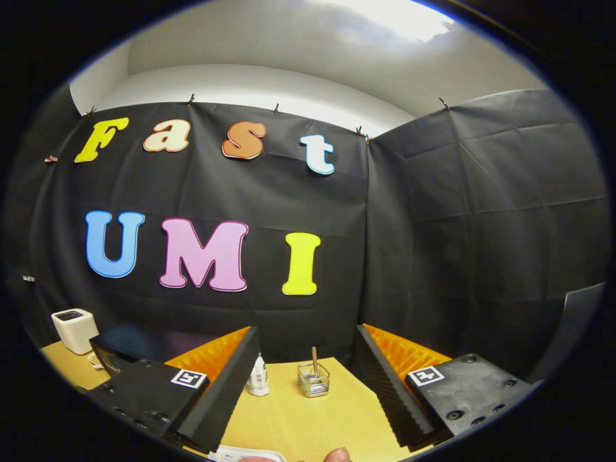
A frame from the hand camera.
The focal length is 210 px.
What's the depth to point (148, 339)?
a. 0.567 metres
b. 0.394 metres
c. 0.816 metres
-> a
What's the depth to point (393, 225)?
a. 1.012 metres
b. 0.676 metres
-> a
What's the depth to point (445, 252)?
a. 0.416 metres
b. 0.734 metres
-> b
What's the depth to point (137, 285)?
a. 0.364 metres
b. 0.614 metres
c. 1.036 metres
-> b
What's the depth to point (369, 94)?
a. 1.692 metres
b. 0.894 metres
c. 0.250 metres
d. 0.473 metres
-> a
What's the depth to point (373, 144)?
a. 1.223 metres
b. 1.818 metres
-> a
